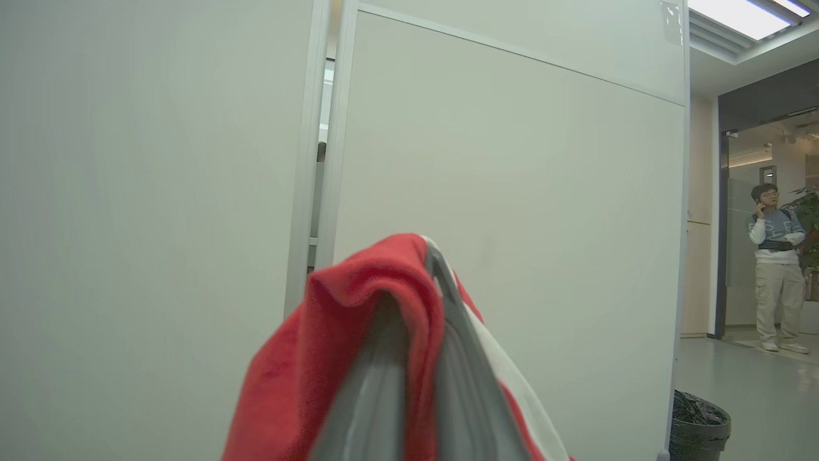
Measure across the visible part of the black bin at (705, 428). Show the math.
Real size: about 16.7 cm
Endpoints: (672, 425), (730, 431)
Size in the image = sqrt((730 - 672)^2 + (431 - 425)^2) = 58 px
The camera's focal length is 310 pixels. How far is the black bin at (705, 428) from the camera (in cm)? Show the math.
Distance from the camera = focal length * real size / size in the image = 310 * 16.7 / 58 = 89.3 cm
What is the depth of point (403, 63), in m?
0.688
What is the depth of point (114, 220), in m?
0.533
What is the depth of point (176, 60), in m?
0.564
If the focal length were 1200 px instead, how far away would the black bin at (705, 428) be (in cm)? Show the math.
Distance from the camera = focal length * real size / size in the image = 1200 * 16.7 / 58 = 345.5 cm
